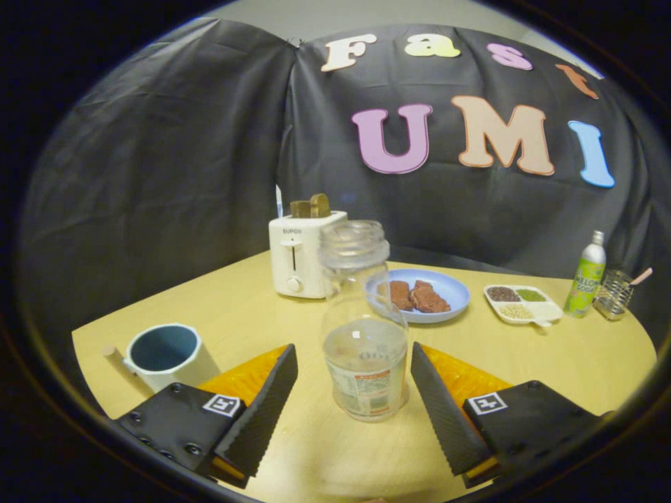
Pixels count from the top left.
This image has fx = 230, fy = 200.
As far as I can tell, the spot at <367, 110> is 763 mm from the camera.
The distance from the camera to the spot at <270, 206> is 1014 mm.
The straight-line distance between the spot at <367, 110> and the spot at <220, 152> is 615 mm.
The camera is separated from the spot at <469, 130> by 572 mm.
